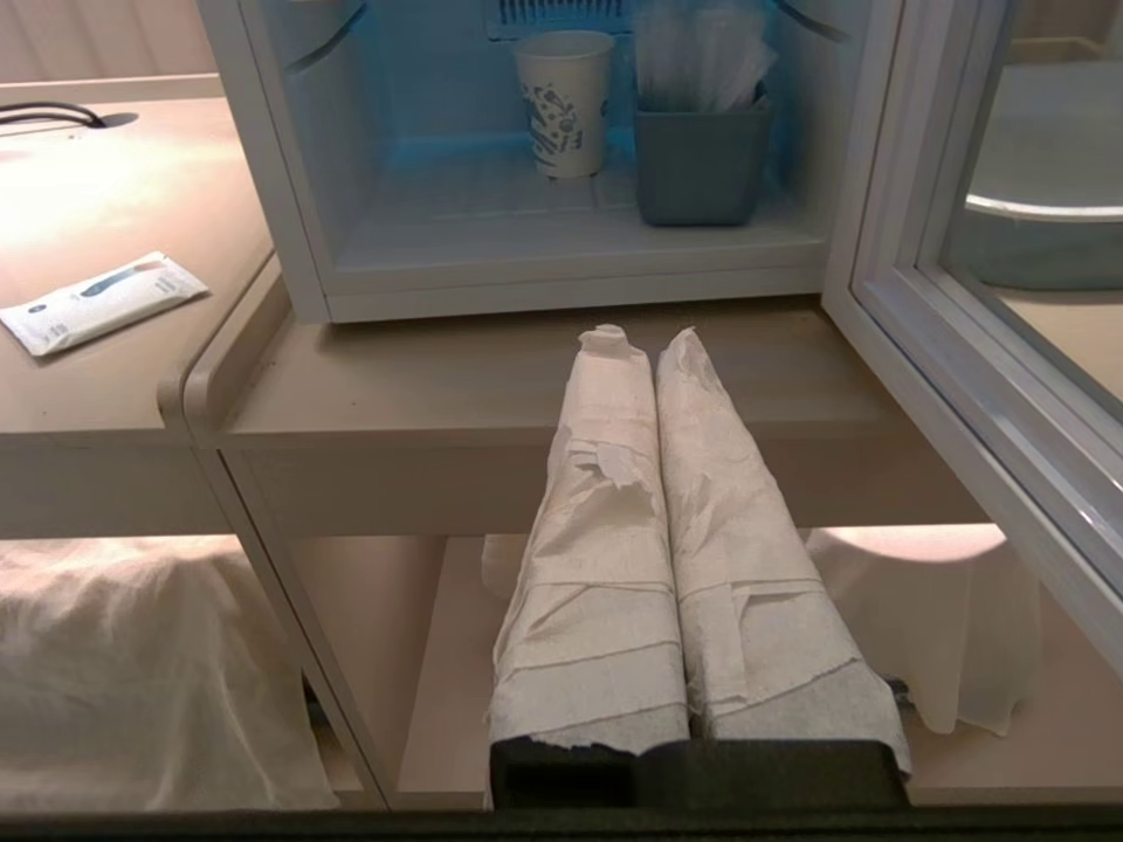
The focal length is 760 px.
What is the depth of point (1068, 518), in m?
0.296
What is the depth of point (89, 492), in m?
0.492
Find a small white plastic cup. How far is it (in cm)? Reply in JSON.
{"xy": [563, 56], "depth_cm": 52.3}
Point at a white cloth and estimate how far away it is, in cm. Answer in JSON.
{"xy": [69, 676], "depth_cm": 77.8}
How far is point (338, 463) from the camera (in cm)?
46.7
